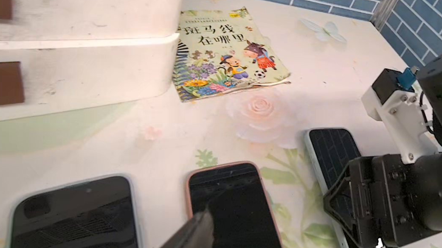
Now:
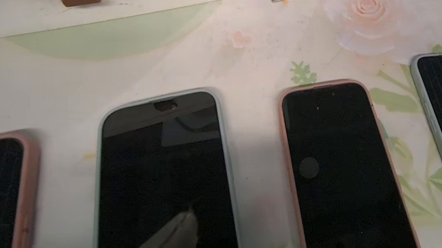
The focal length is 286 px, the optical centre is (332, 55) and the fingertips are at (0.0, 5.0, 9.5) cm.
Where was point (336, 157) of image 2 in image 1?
[232, 221]
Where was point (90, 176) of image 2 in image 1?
out of view
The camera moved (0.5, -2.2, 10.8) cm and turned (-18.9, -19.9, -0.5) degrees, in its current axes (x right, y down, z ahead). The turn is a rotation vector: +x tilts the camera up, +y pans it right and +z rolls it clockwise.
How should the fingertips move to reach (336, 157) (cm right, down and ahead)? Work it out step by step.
In image 1: (232, 221)
Lens distortion: small, but non-square pixels can throw off triangulation
Estimated depth ≈ 20.3 cm
Right of the camera ≈ 0.3 cm
Down from the camera ≈ 6.7 cm
Offset = (right, down, depth) − fingertips = (0.3, 6.7, 20.3) − (0.0, 5.0, 9.5) = (0.3, 1.7, 10.8) cm
Between the fingers? no
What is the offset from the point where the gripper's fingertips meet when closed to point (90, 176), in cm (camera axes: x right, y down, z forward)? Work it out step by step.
In image 1: out of view, so can't triangulate
Estimated depth ≈ 17.5 cm
Right of the camera ≈ -14.9 cm
Down from the camera ≈ 6.8 cm
Offset = (right, down, depth) − fingertips = (-14.9, 6.8, 17.5) − (0.0, 5.0, 9.5) = (-14.9, 1.8, 8.0) cm
Between the fingers? no
